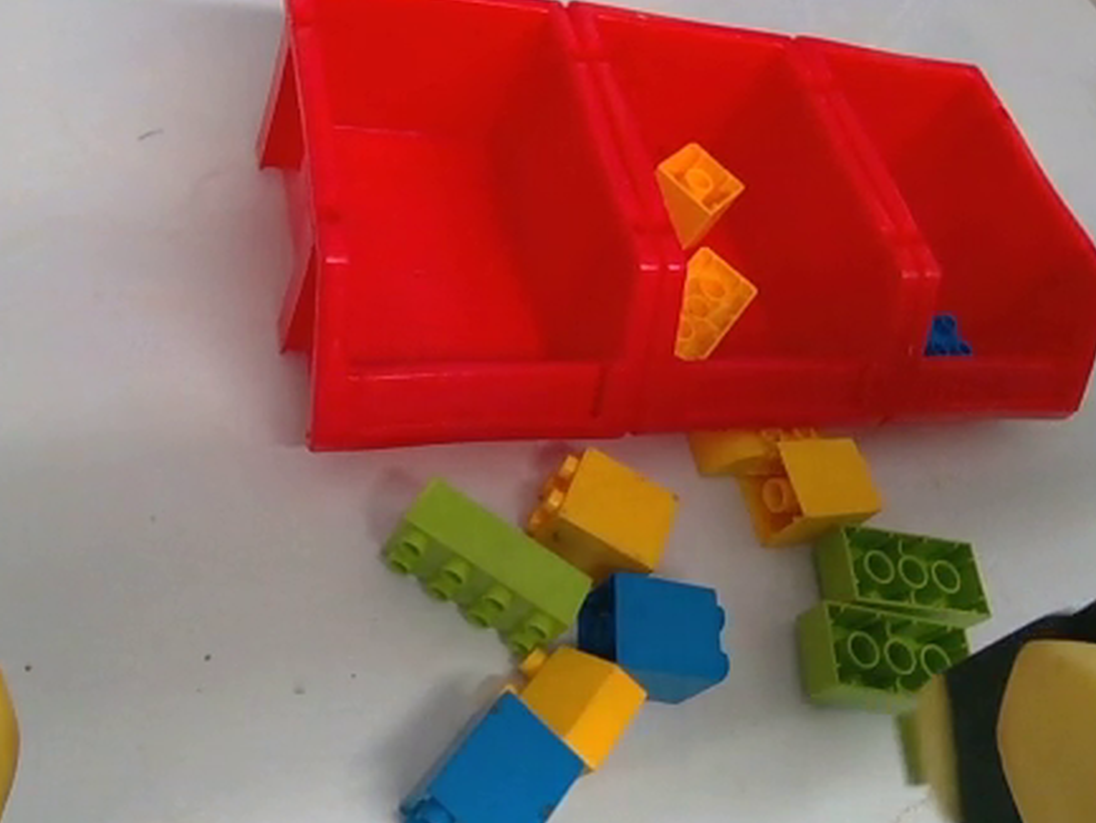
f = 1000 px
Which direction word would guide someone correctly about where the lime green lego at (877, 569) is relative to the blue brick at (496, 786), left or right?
right
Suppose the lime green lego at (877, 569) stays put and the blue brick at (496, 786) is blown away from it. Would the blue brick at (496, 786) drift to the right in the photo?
no
